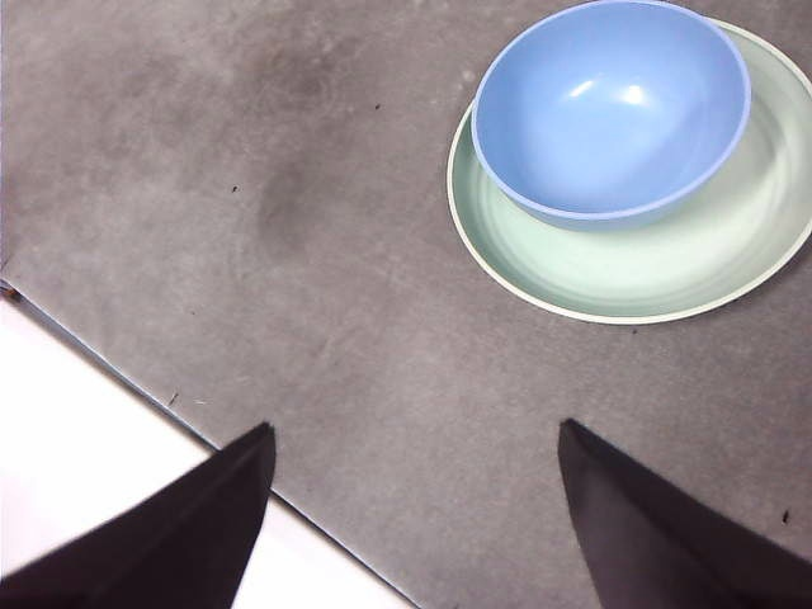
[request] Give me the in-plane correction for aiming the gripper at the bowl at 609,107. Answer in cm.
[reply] 12.1 cm to the right, then 5.6 cm up
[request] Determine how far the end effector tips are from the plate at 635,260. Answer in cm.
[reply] 23.6 cm
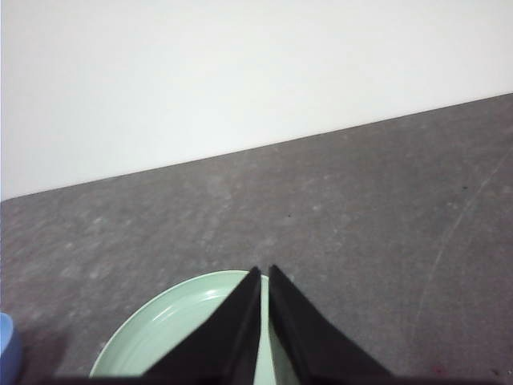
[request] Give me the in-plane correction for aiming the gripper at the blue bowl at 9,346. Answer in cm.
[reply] 24.7 cm to the left, then 19.5 cm down
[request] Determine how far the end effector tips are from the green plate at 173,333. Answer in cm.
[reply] 29.4 cm
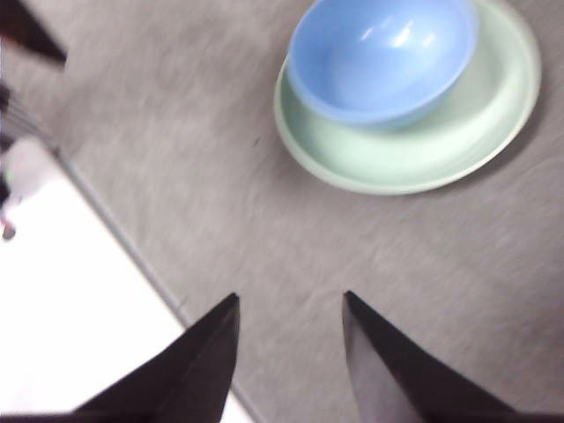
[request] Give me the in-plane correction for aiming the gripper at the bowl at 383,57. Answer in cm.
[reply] 8.3 cm to the right, then 7.0 cm up
